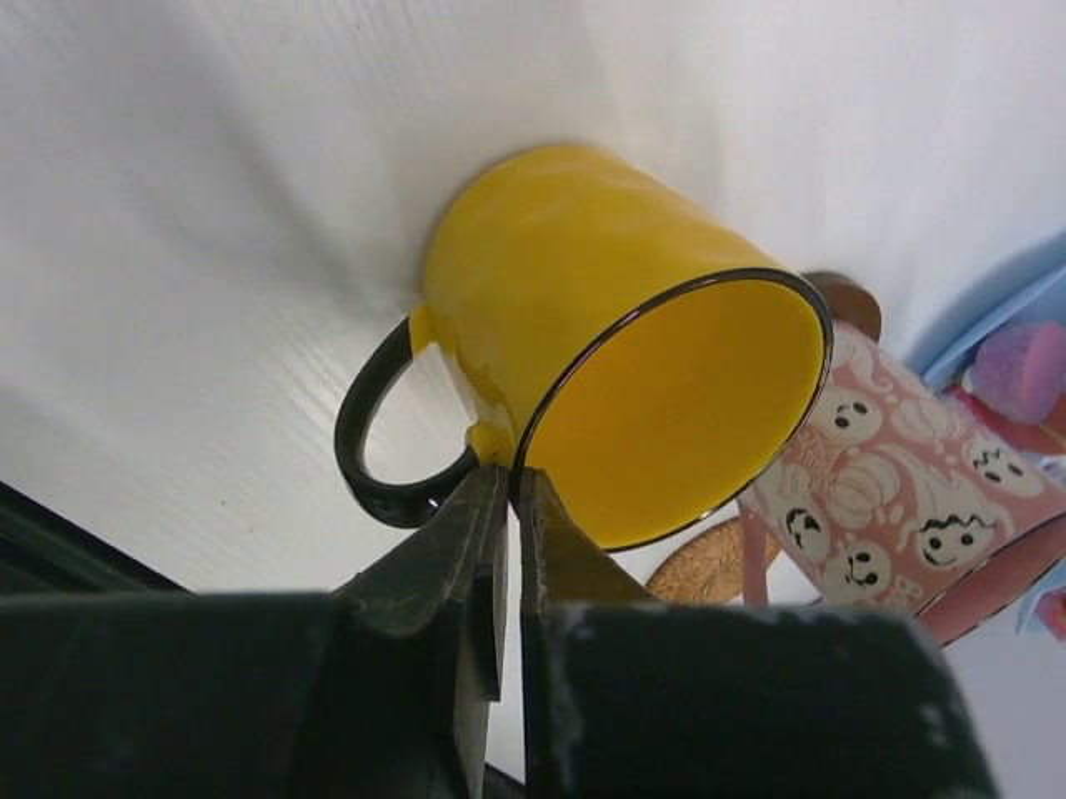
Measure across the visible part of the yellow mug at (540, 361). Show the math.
Physical size ≈ 10.7 cm
Opposite edges: (425, 299), (753, 476)
Size in pixels = √((753 − 425)² + (476 − 299)²) = 373 px
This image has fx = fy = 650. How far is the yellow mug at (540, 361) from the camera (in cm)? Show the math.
Distance from the camera = focal length × physical size / size in pixels = 650 × 10.7 / 373 = 18.6 cm
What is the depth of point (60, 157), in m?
0.14
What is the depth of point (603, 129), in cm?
19.2
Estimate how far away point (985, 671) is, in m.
0.84
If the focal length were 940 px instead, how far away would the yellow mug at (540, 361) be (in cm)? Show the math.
Distance from the camera = focal length × physical size / size in pixels = 940 × 10.7 / 373 = 27.0 cm
